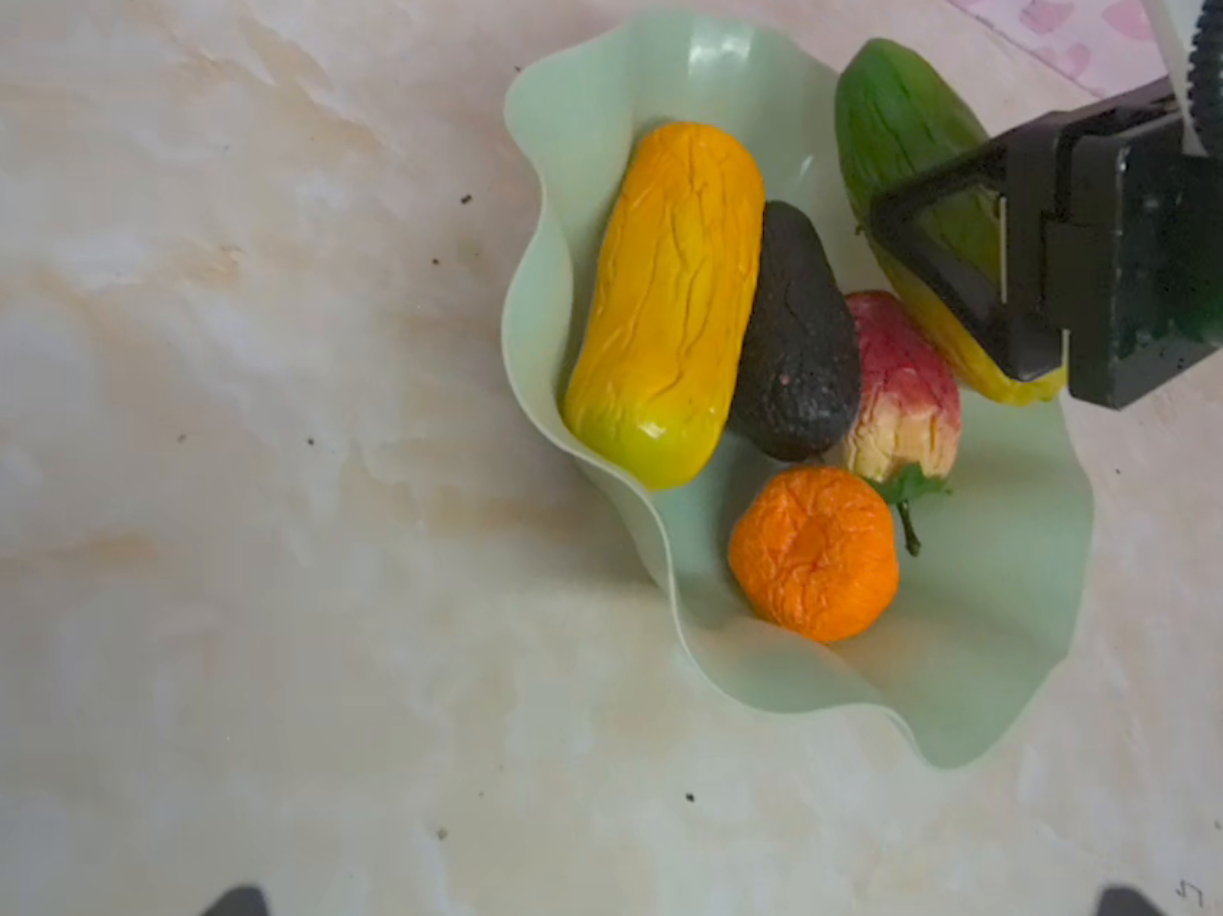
Q: Sweeping sideways from the photo's centre, which direction gets you to the dark avocado before you hit the edge, left or right?
A. right
B. left
A: A. right
Q: Which side of the small orange at (809,546) do I nudge, right or left, so it ends up farther from the middle of the image?
A. right
B. left
A: B. left
Q: With a gradient filter shading the upper part of the frame, which of the dark avocado or the small orange at (809,546) receives heavier shading?
A. the dark avocado
B. the small orange
A: A. the dark avocado
Q: To look directly at the dark avocado, should a person sharing the camera's viewpoint turn left or right?
A. right
B. left
A: A. right
